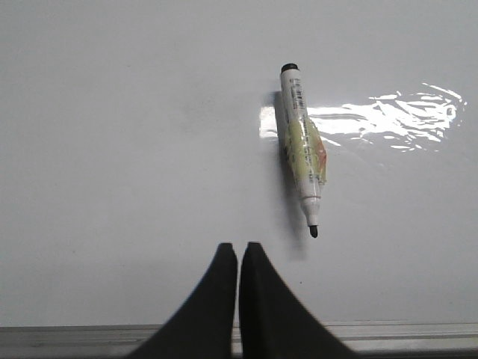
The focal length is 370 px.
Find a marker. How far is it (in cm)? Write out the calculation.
Location: (304, 146)
Endpoints: (286, 154), (322, 144)
Size in the image = √((322 - 286)² + (154 - 144)²) = 37 px
Actual size ≈ 2.6 cm
Depth = focal length × actual size / size in the image = 370 × 2.6 / 37 = 26.0 cm
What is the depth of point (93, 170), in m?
0.269
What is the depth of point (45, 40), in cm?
30.6
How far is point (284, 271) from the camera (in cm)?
24.8
